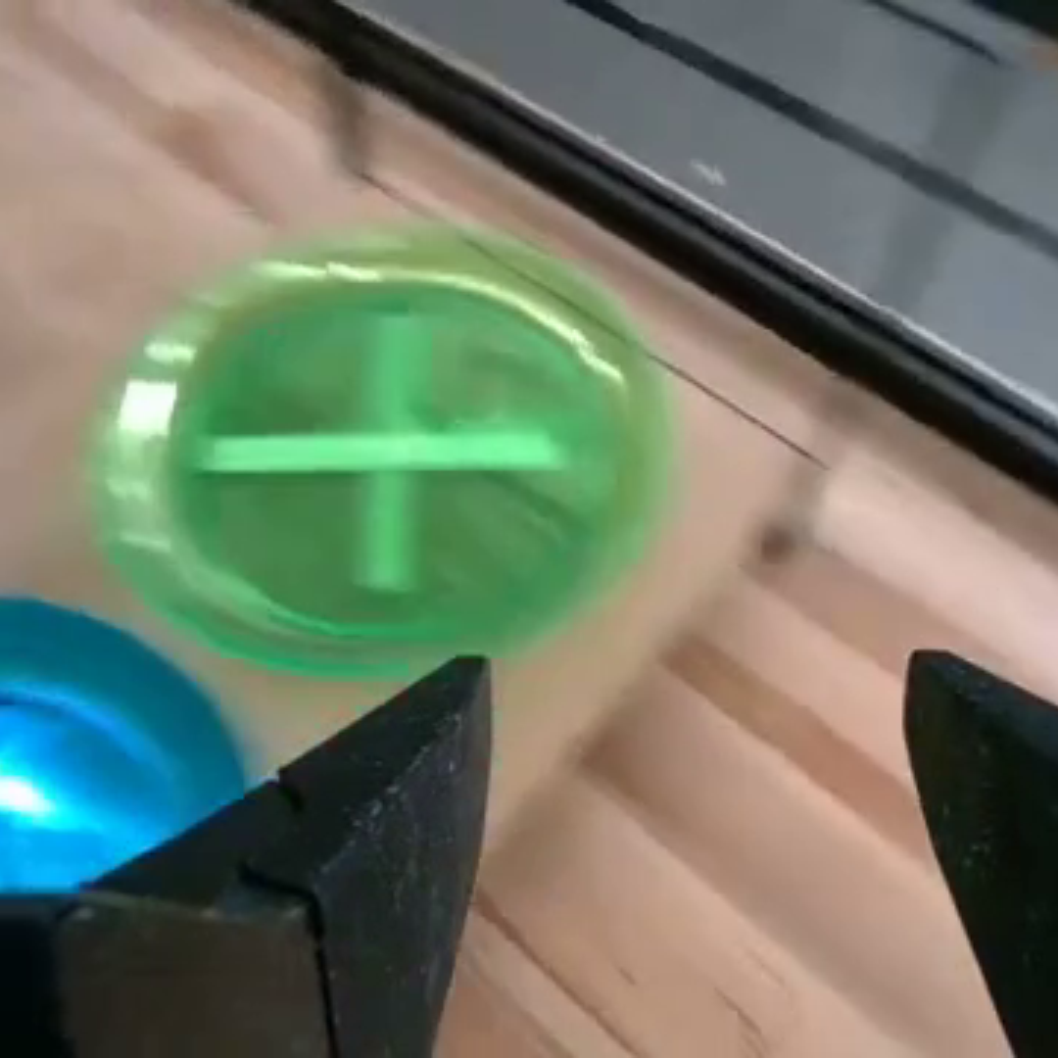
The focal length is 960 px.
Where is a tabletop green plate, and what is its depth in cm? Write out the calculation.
Pixel: (383, 459)
Edges: (99, 470), (668, 435)
Size in pixels = √((668 − 99)² + (470 − 435)²) = 570 px
Actual size ≈ 15.8 cm
Distance = focal length × actual size / size in pixels = 960 × 15.8 / 570 = 26.6 cm
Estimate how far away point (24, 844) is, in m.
0.22
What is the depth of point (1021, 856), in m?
0.08
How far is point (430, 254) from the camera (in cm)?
30.6
